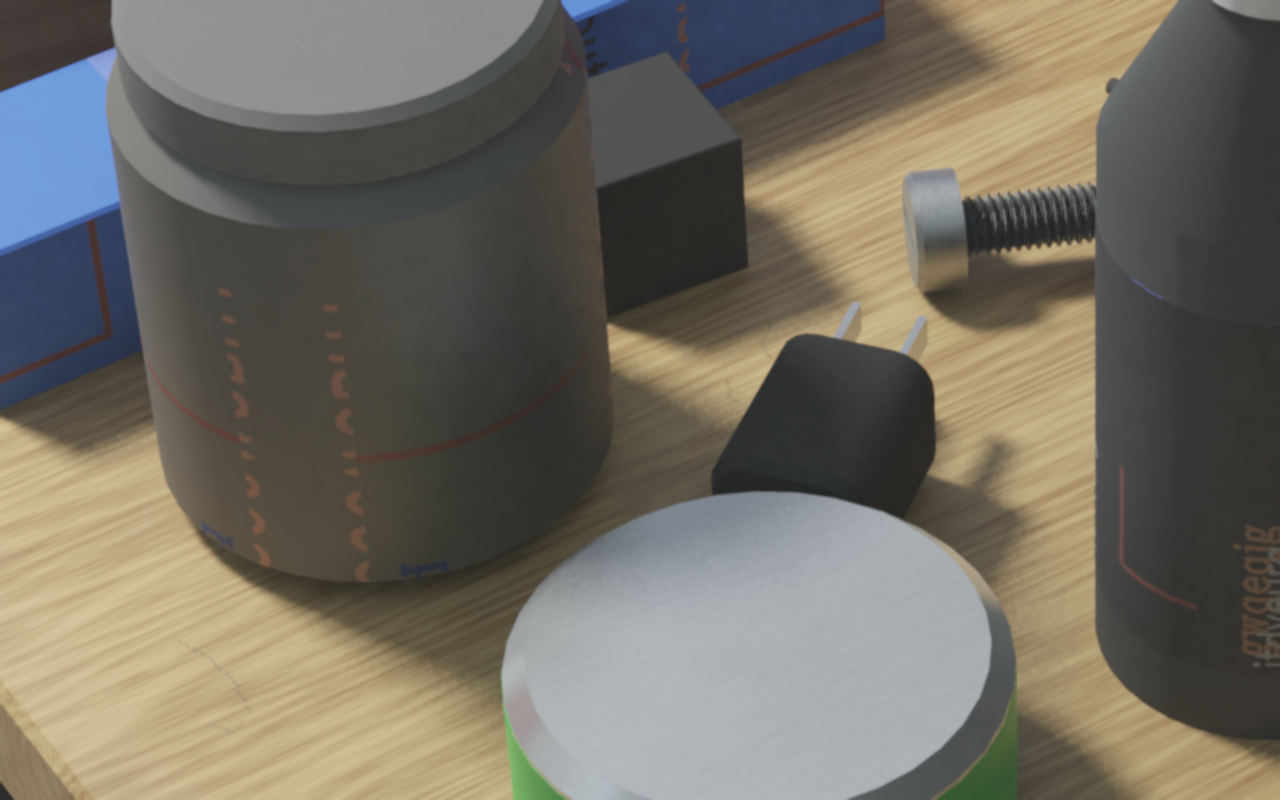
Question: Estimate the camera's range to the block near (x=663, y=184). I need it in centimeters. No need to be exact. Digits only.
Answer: 95

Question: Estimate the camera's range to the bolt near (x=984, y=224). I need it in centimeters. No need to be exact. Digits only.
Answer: 95

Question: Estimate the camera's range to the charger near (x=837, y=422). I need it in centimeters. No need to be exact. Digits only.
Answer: 89

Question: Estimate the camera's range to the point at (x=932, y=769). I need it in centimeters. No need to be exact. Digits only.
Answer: 82

